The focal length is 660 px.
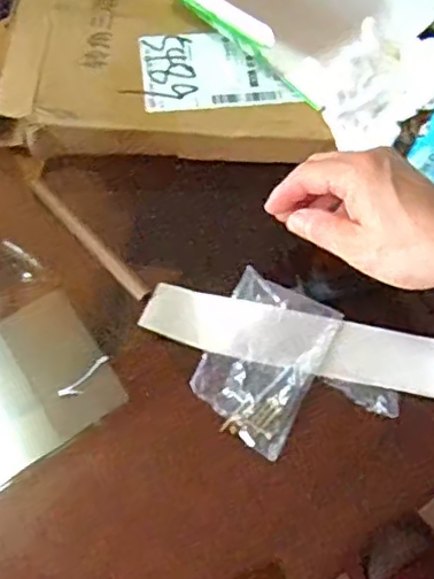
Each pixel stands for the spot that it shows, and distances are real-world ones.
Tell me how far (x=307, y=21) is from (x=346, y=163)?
0.251m

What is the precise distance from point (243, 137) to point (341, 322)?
0.160m

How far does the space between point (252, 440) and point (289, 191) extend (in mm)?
160

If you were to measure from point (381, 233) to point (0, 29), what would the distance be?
0.365 meters

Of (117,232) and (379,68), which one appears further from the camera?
(117,232)

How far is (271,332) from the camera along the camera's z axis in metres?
0.440

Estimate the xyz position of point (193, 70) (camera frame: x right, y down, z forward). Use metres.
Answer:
(-0.018, -0.172, 0.510)

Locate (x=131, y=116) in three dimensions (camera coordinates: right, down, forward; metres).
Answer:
(-0.064, -0.129, 0.488)

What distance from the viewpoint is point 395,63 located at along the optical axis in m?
0.490

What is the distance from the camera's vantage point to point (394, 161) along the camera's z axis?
1.232 ft

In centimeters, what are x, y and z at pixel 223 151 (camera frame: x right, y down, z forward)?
(0.5, -10.8, 51.0)

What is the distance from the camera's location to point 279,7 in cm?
57.1

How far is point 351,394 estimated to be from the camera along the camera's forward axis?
440 mm

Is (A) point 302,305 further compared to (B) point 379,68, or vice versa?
(B) point 379,68

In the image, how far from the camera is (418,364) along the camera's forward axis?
443 mm

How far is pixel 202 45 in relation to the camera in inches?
20.46

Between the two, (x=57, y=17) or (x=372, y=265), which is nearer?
(x=372, y=265)

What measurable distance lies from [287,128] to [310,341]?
0.165m

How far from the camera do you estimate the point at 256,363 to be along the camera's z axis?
17.42 inches

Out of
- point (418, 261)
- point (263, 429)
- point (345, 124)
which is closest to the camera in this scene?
point (418, 261)

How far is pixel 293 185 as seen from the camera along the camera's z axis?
41.6cm

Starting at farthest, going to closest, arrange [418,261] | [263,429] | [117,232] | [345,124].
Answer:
1. [117,232]
2. [345,124]
3. [263,429]
4. [418,261]

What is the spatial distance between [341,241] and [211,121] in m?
0.165
